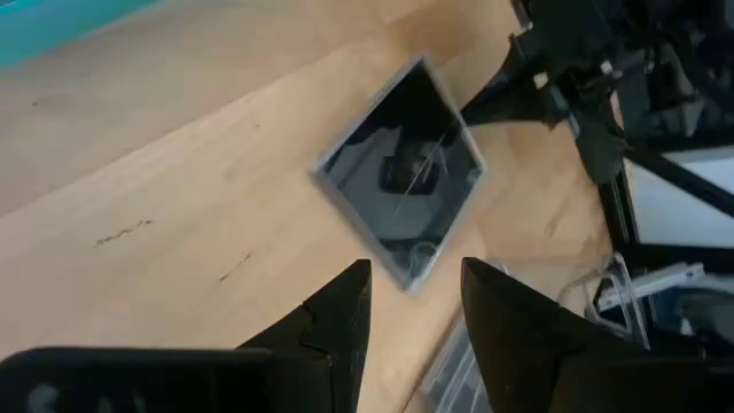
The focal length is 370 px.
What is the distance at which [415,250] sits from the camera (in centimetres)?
30.1

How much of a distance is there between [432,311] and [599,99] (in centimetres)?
20.8

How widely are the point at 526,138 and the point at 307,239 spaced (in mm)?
317

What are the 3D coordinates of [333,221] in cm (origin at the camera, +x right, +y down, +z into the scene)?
(-2.5, 0.8, 24.8)

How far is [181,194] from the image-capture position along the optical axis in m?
0.19

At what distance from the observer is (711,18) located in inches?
8.03

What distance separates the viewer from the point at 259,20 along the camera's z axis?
21.6cm

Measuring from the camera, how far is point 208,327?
7.60 inches

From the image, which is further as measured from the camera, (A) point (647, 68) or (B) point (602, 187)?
(B) point (602, 187)

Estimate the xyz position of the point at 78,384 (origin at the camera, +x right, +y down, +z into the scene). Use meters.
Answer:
(-0.029, 0.017, 0.036)

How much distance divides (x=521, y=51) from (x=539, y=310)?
0.798ft

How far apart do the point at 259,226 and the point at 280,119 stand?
0.07m

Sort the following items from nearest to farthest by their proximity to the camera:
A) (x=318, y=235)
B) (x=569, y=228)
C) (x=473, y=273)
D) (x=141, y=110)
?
(x=473, y=273), (x=141, y=110), (x=318, y=235), (x=569, y=228)

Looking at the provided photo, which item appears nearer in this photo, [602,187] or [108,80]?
[108,80]

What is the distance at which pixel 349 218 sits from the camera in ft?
0.84

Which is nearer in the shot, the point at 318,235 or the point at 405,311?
the point at 318,235

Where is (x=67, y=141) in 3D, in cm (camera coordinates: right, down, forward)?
(-12.9, -2.9, 15.6)

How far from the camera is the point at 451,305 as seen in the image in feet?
1.09

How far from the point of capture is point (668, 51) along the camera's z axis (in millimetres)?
246

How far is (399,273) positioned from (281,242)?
0.343 feet

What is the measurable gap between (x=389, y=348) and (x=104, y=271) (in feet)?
0.63

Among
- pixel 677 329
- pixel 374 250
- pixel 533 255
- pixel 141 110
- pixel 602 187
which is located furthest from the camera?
pixel 677 329

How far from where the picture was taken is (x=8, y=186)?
0.14 m
